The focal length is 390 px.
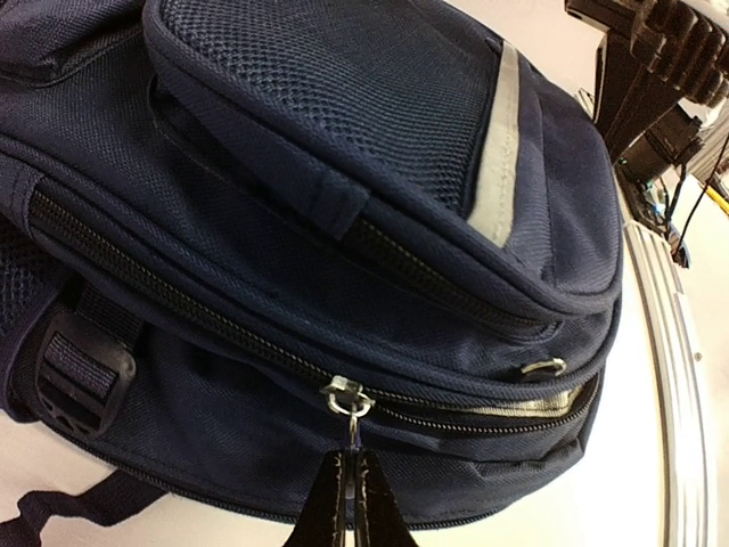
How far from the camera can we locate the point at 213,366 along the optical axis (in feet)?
0.357

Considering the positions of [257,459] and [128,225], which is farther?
[257,459]

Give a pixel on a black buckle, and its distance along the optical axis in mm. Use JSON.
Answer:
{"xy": [79, 369], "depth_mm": 95}

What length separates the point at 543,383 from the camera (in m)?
0.100

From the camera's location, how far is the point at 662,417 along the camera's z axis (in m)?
0.274

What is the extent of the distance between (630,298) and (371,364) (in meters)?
0.384

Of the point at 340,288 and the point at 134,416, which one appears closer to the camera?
the point at 340,288

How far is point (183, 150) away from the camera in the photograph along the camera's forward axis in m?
0.079

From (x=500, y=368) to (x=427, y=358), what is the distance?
0.073ft

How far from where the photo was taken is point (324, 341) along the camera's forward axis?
8.4 centimetres

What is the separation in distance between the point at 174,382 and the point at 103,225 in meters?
0.057

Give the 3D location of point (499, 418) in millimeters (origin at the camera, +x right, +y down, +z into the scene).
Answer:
(42, 44, 101)

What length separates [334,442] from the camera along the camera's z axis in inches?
4.35

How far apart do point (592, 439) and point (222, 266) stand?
29.9cm

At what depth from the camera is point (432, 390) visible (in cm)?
9.2

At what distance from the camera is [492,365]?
0.308 ft

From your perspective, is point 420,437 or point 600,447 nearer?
point 420,437

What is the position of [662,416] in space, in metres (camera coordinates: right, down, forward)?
(0.298, 0.145, 0.275)
